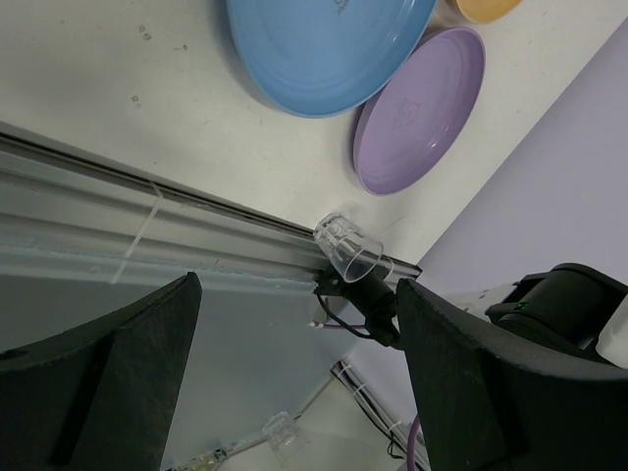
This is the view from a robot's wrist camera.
Tell me if the fingertips are on the left or right side of the purple plate at (x=408, y=125) as seen in the image.
left
To end up at the blue plate at (x=319, y=56), does the purple plate at (x=408, y=125) have to move farther from the camera or closer to it?
closer
